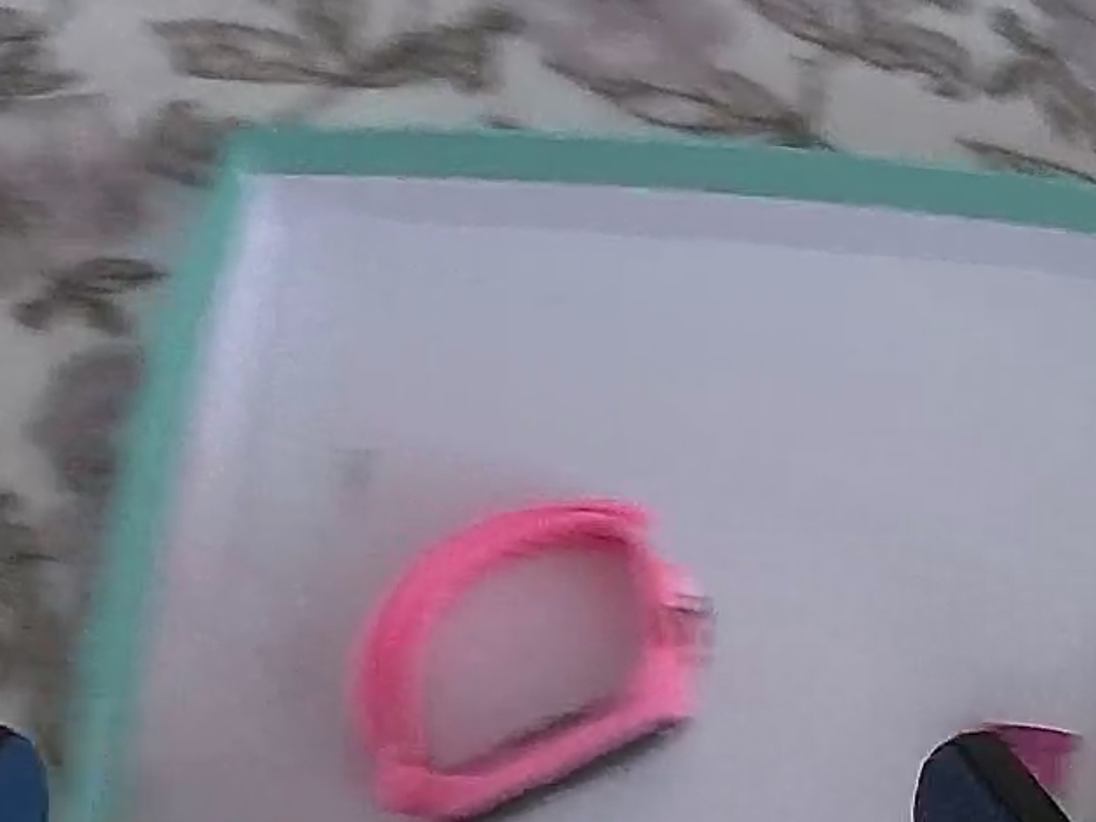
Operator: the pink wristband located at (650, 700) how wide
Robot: 63 millimeters
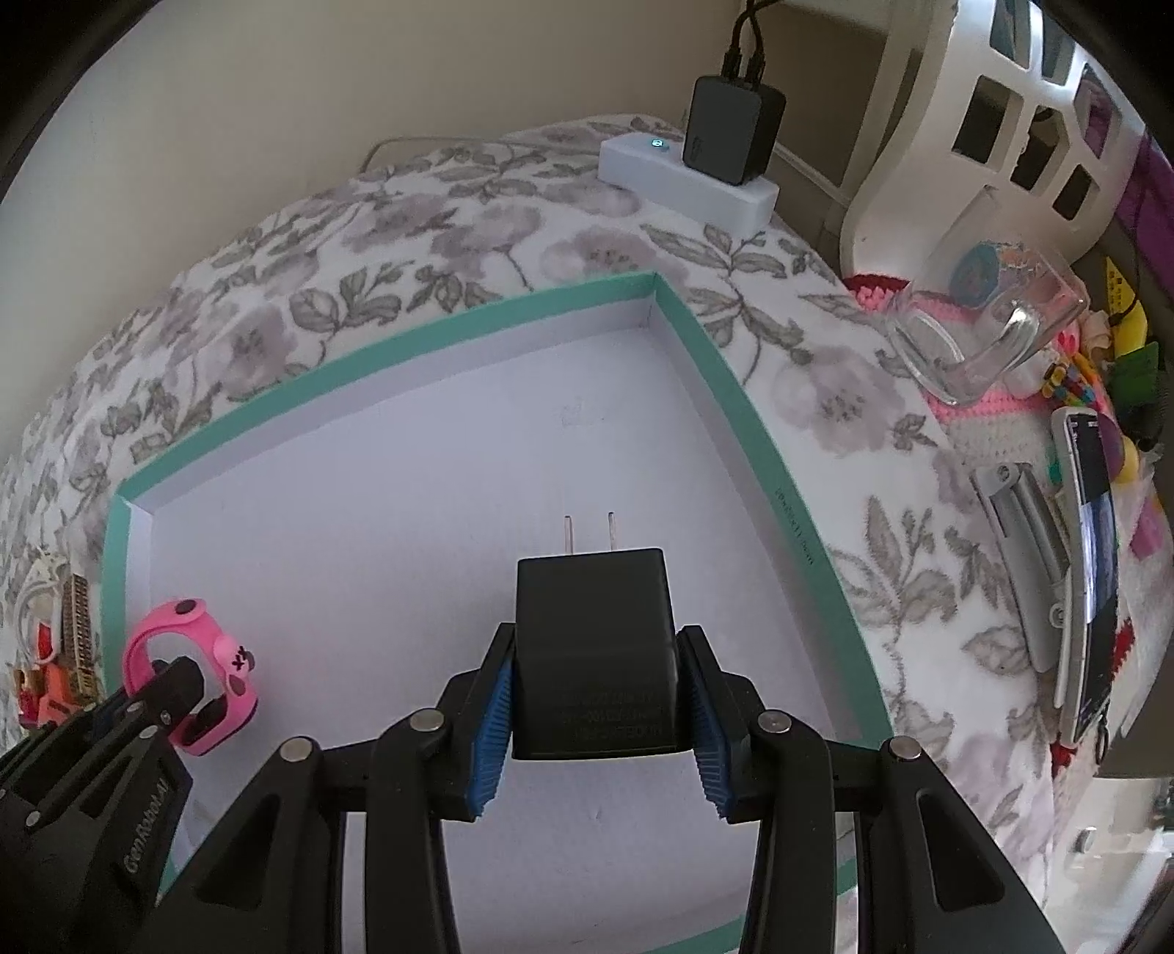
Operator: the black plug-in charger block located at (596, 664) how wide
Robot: 38 millimeters
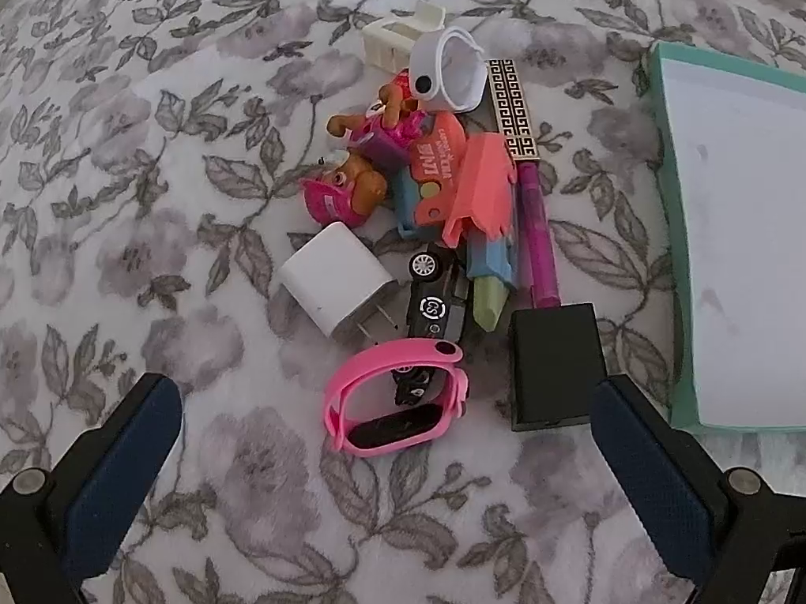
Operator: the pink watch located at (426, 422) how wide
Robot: 62 millimeters
